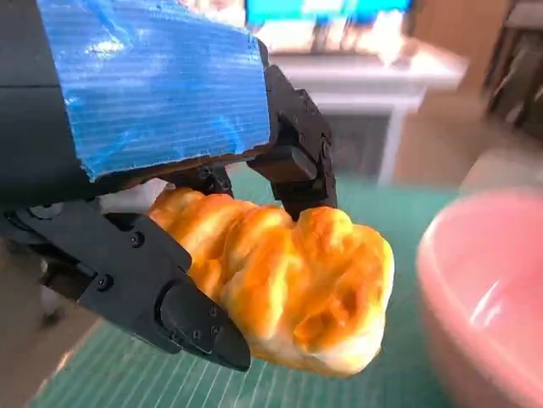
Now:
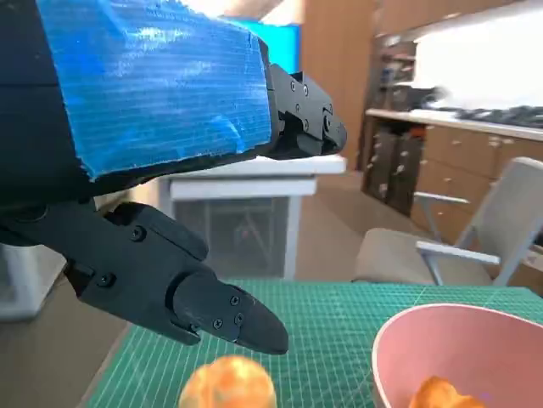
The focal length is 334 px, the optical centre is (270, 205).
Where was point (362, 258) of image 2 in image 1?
[468, 182]
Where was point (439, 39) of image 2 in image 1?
out of view
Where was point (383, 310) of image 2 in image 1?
hidden
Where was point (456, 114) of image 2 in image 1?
out of view
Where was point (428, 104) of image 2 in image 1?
out of view
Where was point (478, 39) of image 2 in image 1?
out of view
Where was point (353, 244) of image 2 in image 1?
[462, 172]
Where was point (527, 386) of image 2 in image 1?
out of view
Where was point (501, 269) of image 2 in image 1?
out of view
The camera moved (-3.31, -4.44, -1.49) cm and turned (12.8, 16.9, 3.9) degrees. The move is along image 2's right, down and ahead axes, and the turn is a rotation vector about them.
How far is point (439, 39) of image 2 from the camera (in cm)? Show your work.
Match in image 1: out of view, so can't triangulate
Depth ≈ 283.6 cm
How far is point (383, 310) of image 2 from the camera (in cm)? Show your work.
Match in image 1: hidden, so can't triangulate
Depth ≈ 44.6 cm
